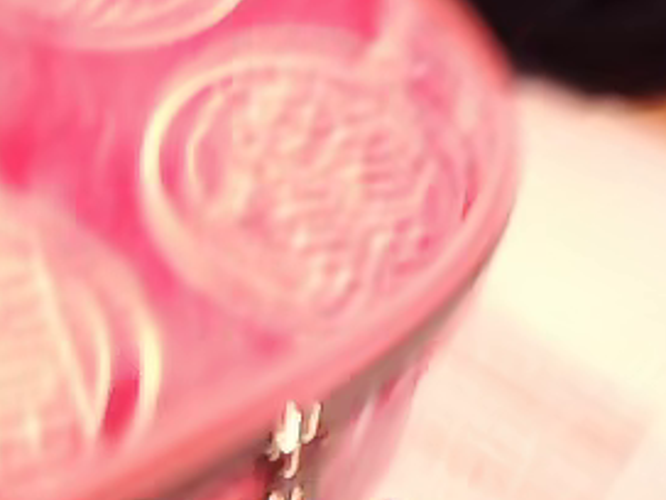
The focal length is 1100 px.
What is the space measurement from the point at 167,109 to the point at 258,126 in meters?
0.014

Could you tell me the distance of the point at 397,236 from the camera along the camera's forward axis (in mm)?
161

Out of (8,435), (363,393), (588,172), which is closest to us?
(8,435)

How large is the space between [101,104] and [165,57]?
0.015 metres

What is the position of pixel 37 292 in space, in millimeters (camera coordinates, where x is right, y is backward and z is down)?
(-38, -140, 5)

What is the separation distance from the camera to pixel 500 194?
0.171m

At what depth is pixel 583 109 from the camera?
343 mm

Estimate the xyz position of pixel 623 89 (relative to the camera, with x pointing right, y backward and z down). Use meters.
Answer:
(0.089, -0.352, -0.049)

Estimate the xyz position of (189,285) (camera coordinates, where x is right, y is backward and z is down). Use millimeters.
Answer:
(-19, -147, 5)

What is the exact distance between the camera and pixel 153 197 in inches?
6.09

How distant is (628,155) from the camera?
33.4 cm

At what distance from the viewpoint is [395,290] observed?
0.155 metres

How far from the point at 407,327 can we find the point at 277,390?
0.022 meters

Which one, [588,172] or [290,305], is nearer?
[290,305]

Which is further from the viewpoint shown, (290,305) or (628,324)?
(628,324)

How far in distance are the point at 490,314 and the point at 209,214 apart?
0.138 metres

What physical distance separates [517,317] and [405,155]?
0.392 feet

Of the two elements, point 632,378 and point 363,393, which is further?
point 632,378

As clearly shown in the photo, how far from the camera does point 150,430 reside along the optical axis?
13.2cm

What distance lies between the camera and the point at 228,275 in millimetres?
149

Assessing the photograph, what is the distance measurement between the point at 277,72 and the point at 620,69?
0.196m

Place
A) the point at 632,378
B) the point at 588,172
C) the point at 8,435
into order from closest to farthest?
the point at 8,435 → the point at 632,378 → the point at 588,172

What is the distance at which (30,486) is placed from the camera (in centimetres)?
12.5
